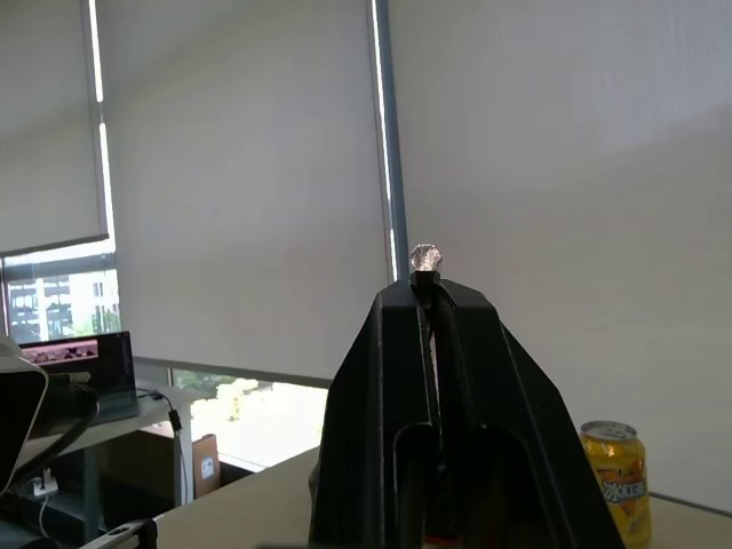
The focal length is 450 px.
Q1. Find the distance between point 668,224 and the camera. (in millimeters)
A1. 572 mm

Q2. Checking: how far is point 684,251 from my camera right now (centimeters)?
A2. 56.3 cm

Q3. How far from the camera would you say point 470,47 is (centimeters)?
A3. 72.9 cm

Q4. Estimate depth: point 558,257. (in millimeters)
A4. 665 mm

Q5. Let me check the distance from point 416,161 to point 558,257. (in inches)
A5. 11.7 in

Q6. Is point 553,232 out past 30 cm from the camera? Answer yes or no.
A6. Yes

